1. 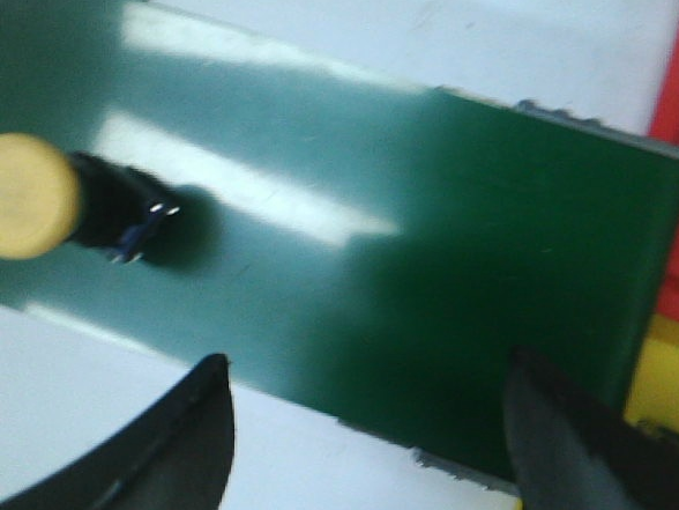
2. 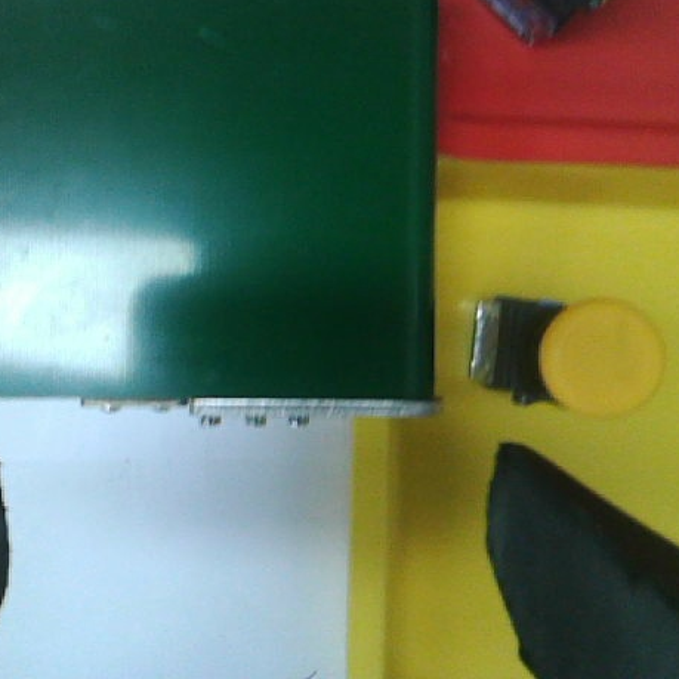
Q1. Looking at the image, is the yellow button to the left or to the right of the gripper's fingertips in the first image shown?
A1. left

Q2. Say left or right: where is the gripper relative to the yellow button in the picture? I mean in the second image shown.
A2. left

